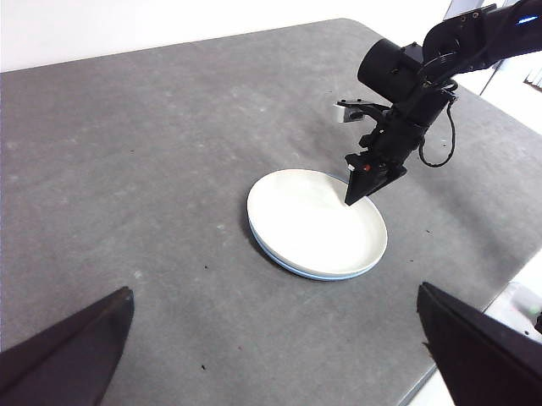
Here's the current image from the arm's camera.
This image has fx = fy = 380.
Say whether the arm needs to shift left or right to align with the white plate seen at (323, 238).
right
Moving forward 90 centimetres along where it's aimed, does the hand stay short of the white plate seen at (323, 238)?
no
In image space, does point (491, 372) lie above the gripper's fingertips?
no
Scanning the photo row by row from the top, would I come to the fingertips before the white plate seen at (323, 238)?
no
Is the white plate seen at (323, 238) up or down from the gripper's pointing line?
down
